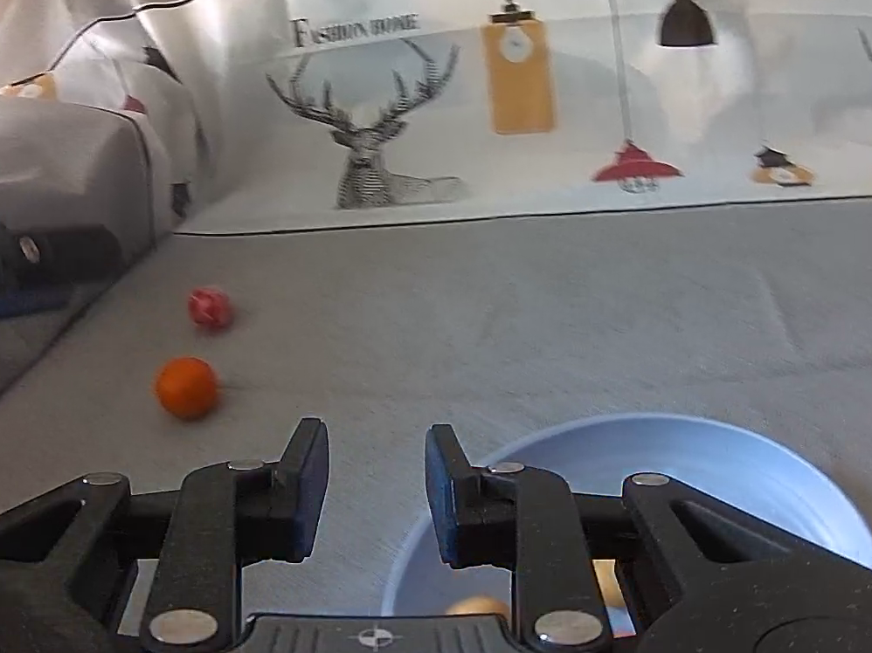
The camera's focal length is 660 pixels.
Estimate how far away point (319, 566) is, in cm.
28.1
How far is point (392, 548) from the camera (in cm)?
28.3
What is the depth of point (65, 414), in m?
0.392
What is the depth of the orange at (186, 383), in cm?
39.8
